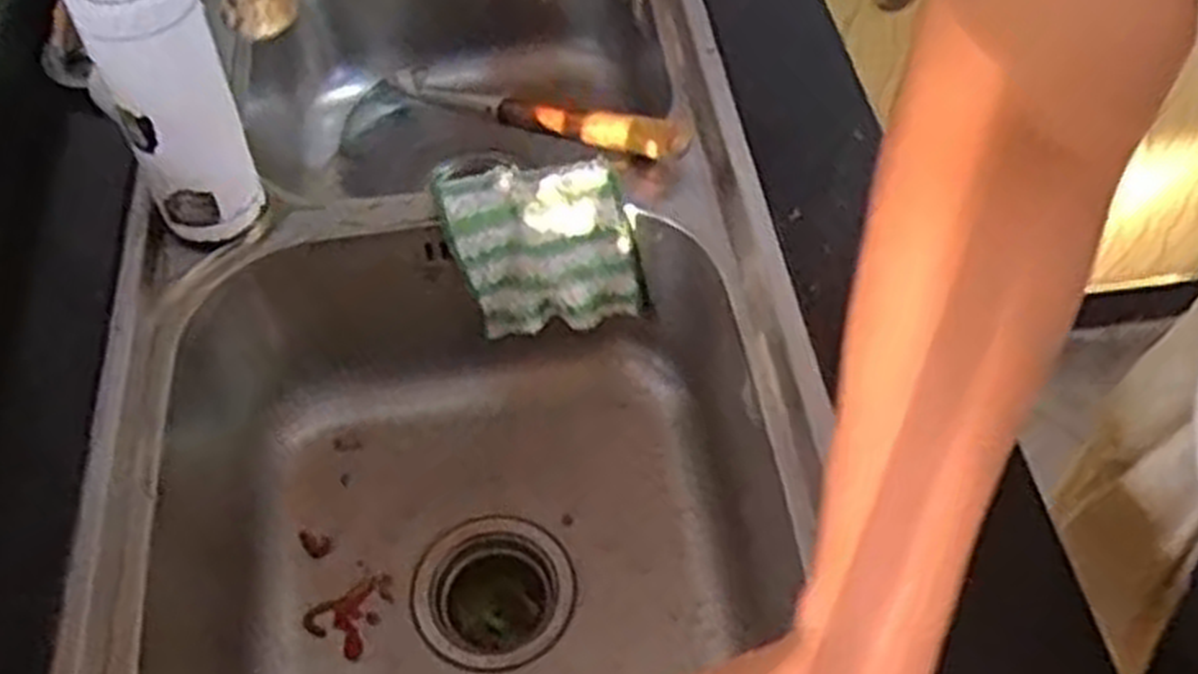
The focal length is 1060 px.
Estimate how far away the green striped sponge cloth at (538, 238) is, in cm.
71.6
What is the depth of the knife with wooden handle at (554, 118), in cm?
76.5
